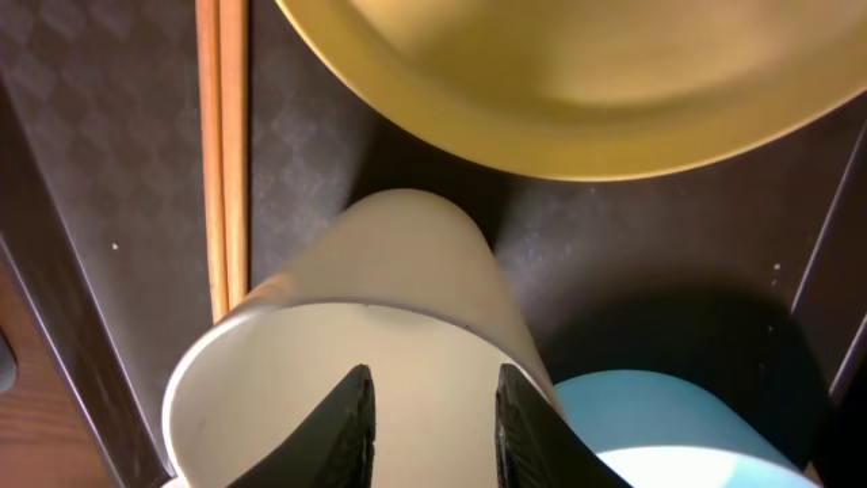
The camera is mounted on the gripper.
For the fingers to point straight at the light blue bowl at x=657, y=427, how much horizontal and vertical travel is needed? 73 millimetres right and 41 millimetres down, roughly.
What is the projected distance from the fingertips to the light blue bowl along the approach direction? 31 millimetres from the fingertips.
